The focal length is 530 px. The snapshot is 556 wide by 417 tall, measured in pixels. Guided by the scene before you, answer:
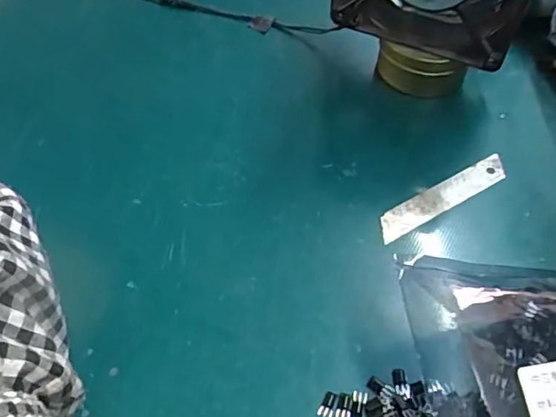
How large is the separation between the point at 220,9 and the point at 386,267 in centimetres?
26.1

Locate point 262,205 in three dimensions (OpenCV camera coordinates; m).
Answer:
(-0.009, -0.002, 0.321)

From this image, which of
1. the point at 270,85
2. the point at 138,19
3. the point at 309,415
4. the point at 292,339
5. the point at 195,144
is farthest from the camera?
the point at 138,19

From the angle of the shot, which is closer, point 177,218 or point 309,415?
point 309,415

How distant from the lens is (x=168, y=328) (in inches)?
10.79

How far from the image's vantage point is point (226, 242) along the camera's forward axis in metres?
0.30

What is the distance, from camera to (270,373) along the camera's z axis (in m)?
0.26

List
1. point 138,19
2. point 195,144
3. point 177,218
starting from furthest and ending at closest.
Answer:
point 138,19 > point 195,144 > point 177,218

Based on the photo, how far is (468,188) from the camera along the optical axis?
0.32 meters

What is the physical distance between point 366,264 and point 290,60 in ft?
0.61

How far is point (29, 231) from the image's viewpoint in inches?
9.90

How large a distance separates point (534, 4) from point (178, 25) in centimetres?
27.0

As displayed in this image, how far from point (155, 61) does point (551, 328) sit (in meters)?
0.33

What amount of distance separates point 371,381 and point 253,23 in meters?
0.29

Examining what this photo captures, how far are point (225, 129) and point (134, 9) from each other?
0.533 ft

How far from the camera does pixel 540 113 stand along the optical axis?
358 mm

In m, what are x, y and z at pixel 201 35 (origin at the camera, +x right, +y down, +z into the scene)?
(-0.061, -0.137, 0.420)

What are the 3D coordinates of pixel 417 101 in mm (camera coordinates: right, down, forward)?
(98, -75, 371)

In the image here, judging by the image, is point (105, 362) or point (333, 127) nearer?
point (105, 362)

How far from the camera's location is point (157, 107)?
38.3cm

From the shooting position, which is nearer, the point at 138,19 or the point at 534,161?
the point at 534,161

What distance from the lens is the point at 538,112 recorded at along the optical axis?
14.08 inches

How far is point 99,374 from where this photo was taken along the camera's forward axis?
256 mm
